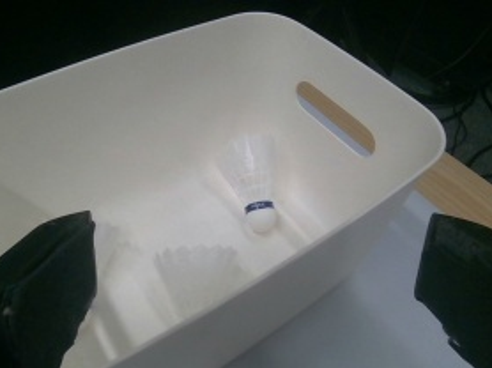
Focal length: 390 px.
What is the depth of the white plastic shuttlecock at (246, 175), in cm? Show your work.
Physical span ≈ 7.7 cm
Edges: (245, 135), (249, 223)
Apparent span = √((249 - 245)² + (223 - 135)²) = 88 px
Distance = focal length · physical span / apparent span = 390 · 7.7 / 88 = 34.1 cm
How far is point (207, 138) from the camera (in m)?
0.358
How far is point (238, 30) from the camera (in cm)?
29.3
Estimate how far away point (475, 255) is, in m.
0.073
